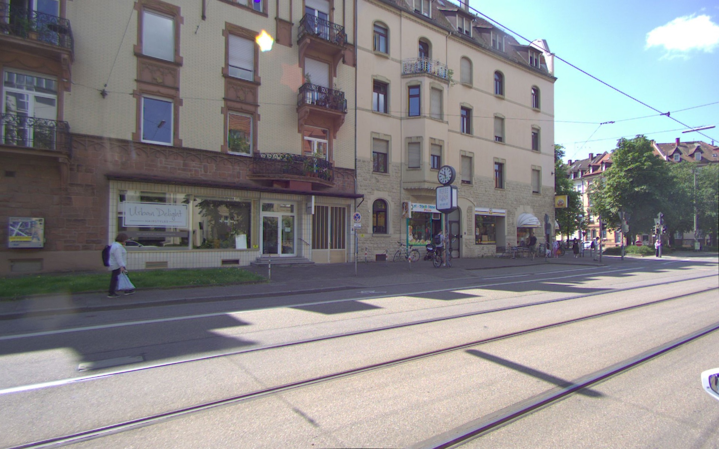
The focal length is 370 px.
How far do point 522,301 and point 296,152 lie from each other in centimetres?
1280

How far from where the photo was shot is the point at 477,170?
27.2m

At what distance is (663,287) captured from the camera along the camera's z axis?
36.4 ft

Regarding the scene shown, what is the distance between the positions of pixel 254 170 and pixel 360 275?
751 cm

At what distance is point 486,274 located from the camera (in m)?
16.7

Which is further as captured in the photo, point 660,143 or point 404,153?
point 660,143

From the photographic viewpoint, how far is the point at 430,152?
23123 mm

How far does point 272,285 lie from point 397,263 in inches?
343

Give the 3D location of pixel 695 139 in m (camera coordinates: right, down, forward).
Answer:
(67.49, -17.05, 74.65)

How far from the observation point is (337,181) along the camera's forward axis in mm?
20390

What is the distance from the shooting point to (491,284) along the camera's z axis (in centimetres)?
1236

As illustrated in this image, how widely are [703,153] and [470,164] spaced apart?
7292 centimetres

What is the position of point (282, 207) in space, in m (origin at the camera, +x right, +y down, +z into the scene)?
(-4.60, -1.13, 21.39)

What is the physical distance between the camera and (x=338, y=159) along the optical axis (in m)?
20.4

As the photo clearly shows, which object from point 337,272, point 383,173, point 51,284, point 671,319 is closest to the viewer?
point 671,319

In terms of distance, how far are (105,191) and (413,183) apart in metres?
15.5

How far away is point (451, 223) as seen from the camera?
2635 centimetres

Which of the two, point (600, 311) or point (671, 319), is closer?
point (671, 319)

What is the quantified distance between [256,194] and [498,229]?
1946 cm

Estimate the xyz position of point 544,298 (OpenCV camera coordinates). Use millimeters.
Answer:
(4517, 1707, 9139)

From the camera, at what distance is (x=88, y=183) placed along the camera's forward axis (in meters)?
14.1

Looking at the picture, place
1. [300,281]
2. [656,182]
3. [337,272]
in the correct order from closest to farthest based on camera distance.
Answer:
[300,281] → [337,272] → [656,182]

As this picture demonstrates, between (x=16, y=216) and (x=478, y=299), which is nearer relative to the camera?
(x=478, y=299)
